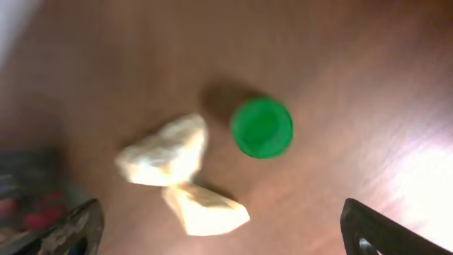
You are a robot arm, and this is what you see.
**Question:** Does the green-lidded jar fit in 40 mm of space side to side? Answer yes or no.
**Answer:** no

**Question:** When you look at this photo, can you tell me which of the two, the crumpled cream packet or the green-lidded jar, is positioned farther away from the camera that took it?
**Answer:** crumpled cream packet

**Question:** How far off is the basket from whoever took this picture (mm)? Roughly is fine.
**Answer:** 350

